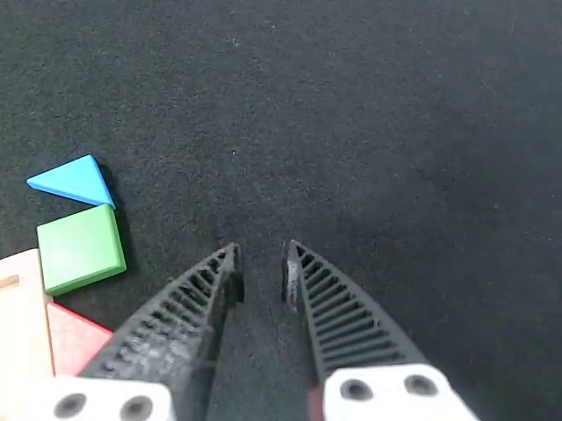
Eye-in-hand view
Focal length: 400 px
<question>In the picture, is moving to the green square from the centre a move away from or towards the right edge?</question>
<answer>away from</answer>
<question>Where, right or left, would the blue triangle at (76,180) be in a top-bottom flipped copy of the picture?</question>
<answer>left</answer>
